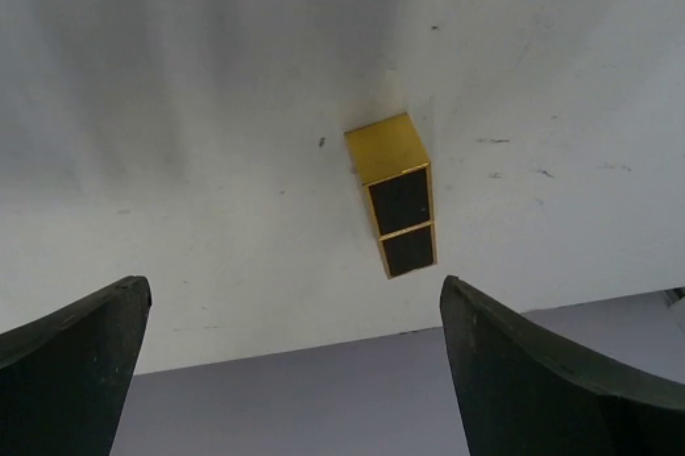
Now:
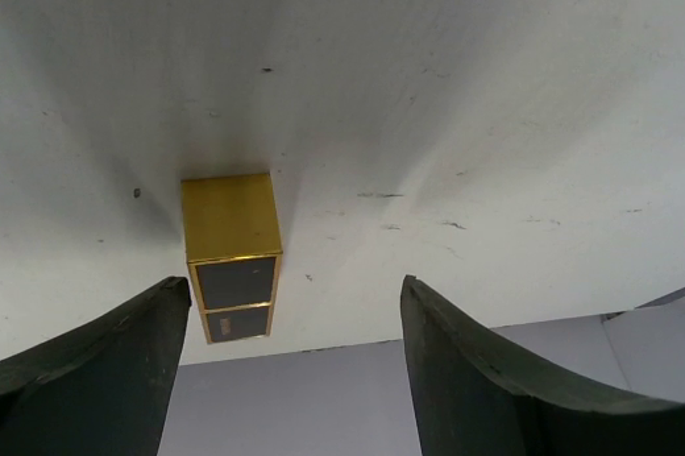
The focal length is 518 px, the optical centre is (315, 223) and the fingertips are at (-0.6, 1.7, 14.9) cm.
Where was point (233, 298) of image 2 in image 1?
[401, 220]
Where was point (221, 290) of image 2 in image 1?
[391, 212]
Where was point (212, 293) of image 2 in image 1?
[384, 216]
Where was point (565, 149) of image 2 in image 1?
[637, 89]
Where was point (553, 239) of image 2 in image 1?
[624, 188]
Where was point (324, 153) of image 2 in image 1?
[458, 100]
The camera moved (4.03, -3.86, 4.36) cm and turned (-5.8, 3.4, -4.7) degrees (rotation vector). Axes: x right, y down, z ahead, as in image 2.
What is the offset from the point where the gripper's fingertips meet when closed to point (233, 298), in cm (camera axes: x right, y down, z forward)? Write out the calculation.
Same point in image 1: (401, 220)
Lens distortion: small
Corrected for the turn = (401, 220) rotated by (5.8, -3.4, 4.7) degrees = (372, 173)
Disparity in x = 372 - 233 = 139 px
Pixels from centre = 372 - 315 = 57 px
Depth = (focal length * move right - pixels from centre * move ahead) / disparity = (518 * 4.03 - 57 * 4.36) / 139 = (2087.54 - 248.52) / 139 = 1839.02 / 139 = 13.2 cm
Right of the camera = (x - centre x) * depth / focal length = (233 - 315) * 13.2 / 518 = -2.1 cm
Down from the camera = (y - centre y) * depth / focal length = (298 - 223) * 13.2 / 518 = 1.9 cm
From the fingertips = (right, down, depth) - fingertips = (-2.1, 1.9, 13.2) - (-0.6, 1.7, 14.9) = (-1.5, 0.2, -1.7) cm
Would the fingertips close on that exact spot? maybe
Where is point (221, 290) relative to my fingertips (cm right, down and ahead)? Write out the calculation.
Same point in image 1: (391, 212)
Lens distortion: small
Corrected for the turn = (391, 212) rotated by (5.8, -3.4, 4.7) degrees = (363, 165)
Disparity in x = 363 - 221 = 142 px
Pixels from centre = 363 - 315 = 48 px
Depth = (focal length * move right - pixels from centre * move ahead) / disparity = (518 * 4.03 - 48 * 4.36) / 142 = (2087.54 - 209.28) / 142 = 1878.26 / 142 = 13.2 cm
Right of the camera = (x - centre x) * depth / focal length = (221 - 315) * 13.2 / 518 = -2.4 cm
Down from the camera = (y - centre y) * depth / focal length = (290 - 223) * 13.2 / 518 = 1.7 cm
From the fingertips = (right, down, depth) - fingertips = (-2.4, 1.7, 13.2) - (-0.6, 1.7, 14.9) = (-1.8, 0.0, -1.7) cm
Would the fingertips close on that exact spot? maybe
